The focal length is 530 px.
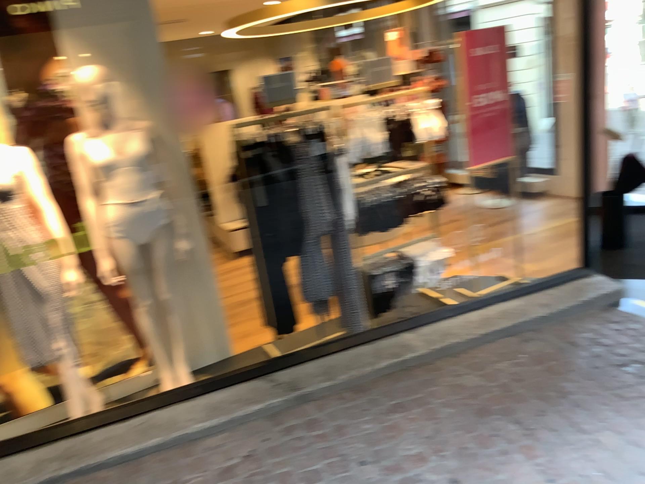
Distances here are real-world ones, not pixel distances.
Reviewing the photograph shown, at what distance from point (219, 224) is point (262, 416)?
101 centimetres

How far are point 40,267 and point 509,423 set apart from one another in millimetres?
2210

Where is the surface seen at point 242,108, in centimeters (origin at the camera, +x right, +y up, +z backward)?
(-40, 71, -285)

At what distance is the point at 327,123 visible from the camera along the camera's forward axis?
9.77ft

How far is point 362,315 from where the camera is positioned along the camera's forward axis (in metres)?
3.28

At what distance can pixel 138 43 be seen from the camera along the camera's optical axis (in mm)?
2832

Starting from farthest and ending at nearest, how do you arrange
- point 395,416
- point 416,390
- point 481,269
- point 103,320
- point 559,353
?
point 481,269 > point 103,320 > point 559,353 > point 416,390 > point 395,416

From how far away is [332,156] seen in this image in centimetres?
298

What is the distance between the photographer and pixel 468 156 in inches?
134

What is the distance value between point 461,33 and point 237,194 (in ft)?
5.66

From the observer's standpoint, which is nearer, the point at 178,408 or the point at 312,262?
the point at 178,408

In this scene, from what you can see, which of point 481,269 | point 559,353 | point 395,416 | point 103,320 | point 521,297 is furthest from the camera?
point 481,269

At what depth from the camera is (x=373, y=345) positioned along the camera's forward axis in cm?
287

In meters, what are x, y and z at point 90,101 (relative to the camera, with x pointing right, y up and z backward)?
(-1.10, 0.68, -2.59)

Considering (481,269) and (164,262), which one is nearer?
(164,262)

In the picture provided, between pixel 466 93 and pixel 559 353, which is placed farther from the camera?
pixel 466 93

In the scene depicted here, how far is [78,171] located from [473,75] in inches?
92.9

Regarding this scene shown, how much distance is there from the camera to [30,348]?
2.50 m

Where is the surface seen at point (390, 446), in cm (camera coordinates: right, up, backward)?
(31, -84, -221)

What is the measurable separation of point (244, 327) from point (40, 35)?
2.70m

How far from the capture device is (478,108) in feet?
11.1

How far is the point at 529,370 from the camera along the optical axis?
8.79 ft

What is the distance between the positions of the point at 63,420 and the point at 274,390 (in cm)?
119
